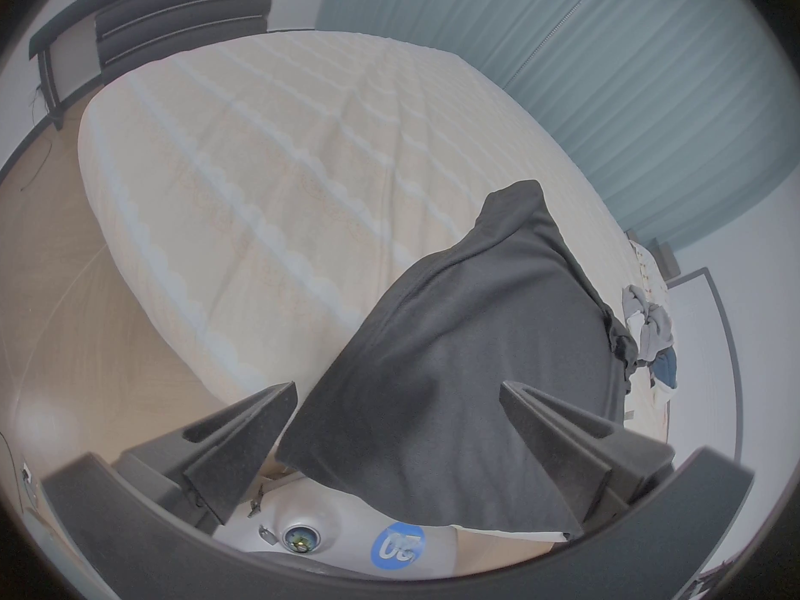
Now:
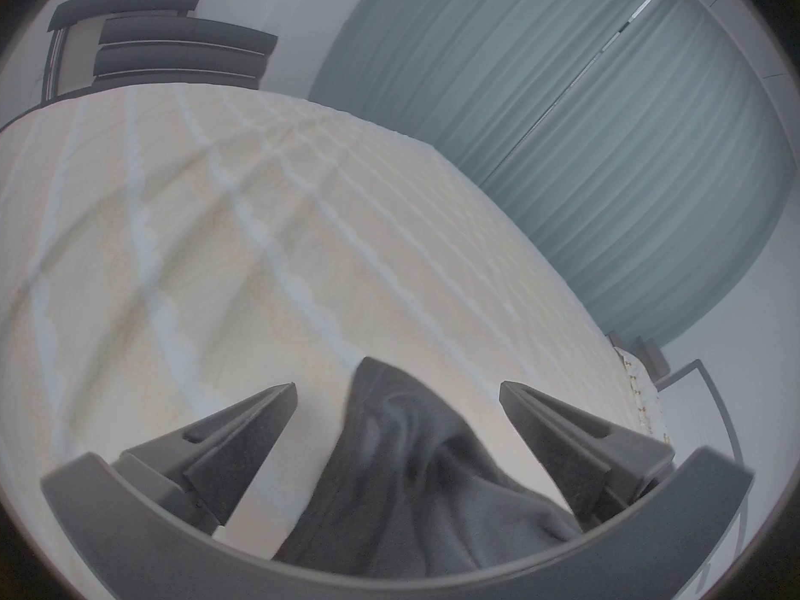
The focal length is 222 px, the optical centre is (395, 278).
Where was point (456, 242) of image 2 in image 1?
[494, 126]
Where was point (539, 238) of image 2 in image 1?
[562, 136]
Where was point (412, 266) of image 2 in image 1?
[476, 133]
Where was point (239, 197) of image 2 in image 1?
[400, 100]
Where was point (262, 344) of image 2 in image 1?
[442, 147]
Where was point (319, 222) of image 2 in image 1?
[434, 112]
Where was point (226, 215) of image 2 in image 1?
[402, 107]
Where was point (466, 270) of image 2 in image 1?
[502, 140]
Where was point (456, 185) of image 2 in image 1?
[486, 89]
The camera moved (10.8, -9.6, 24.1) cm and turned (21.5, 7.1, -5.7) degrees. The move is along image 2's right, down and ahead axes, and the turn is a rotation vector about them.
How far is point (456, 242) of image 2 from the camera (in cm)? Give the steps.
Match in image 1: (494, 126)
Lens distortion: too large to triangulate
Estimated depth ≈ 32.7 cm
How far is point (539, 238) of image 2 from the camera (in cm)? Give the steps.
Match in image 1: (562, 136)
Lens distortion: too large to triangulate
Estimated depth ≈ 114.3 cm
